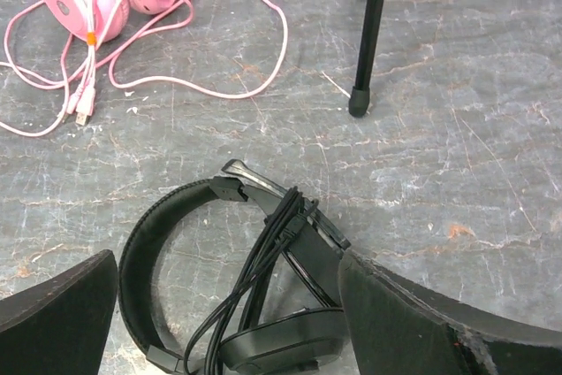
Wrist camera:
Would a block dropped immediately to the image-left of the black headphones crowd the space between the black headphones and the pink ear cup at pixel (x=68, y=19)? yes
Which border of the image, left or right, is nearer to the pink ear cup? left
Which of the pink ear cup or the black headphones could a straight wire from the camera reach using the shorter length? the black headphones
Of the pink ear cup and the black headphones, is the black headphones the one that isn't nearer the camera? no
